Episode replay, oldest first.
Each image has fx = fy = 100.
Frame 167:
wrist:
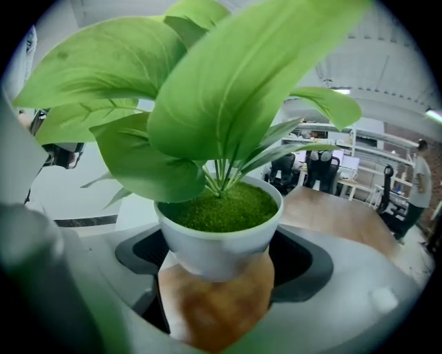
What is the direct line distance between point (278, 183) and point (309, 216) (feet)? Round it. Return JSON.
{"estimate_ft": 6}
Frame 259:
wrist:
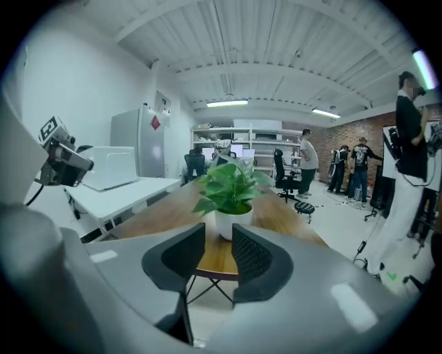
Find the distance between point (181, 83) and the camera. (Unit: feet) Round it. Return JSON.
{"estimate_ft": 7}
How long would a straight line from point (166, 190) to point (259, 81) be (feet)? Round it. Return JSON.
{"estimate_ft": 10}
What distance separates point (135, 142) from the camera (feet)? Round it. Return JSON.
{"estimate_ft": 3}
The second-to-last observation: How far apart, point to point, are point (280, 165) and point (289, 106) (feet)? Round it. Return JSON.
{"estimate_ft": 8}
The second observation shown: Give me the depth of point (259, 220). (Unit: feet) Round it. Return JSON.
{"estimate_ft": 1}
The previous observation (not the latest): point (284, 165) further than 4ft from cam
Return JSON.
{"estimate": true}
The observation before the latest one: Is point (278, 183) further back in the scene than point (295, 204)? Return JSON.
{"estimate": true}
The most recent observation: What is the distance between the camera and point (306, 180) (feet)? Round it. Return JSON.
{"estimate_ft": 7}
